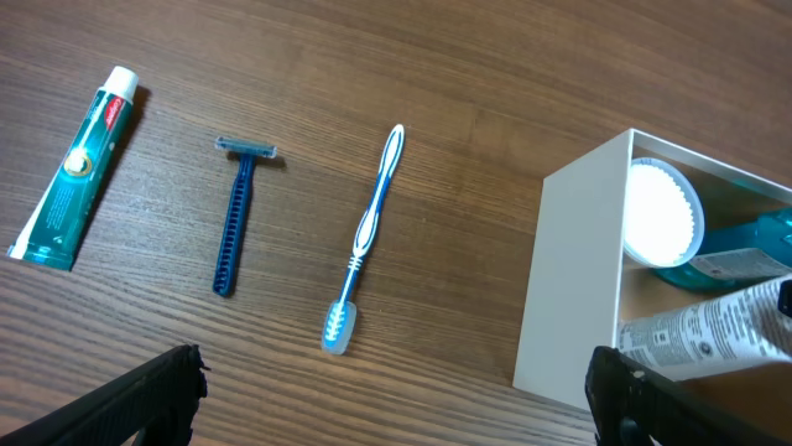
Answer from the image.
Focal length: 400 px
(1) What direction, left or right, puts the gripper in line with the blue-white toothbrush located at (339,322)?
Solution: Left
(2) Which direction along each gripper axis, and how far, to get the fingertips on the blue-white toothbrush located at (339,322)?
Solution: Left by 3.8 cm; down by 10.9 cm; forward by 14.6 cm
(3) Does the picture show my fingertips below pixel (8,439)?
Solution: No
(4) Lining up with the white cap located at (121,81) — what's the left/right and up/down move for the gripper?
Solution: Left by 19.4 cm; up by 3.9 cm
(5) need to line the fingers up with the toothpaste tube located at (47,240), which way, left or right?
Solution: Left
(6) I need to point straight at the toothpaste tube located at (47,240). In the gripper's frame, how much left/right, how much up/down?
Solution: Left by 22.6 cm; down by 5.1 cm
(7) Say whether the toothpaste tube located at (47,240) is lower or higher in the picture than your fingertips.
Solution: Higher
